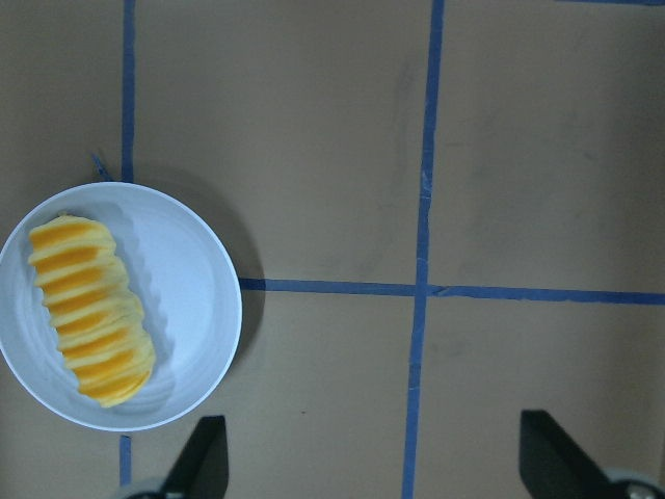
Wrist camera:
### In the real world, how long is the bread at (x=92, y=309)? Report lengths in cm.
15.1 cm or so.

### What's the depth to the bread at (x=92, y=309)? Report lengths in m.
Depth: 0.365 m.

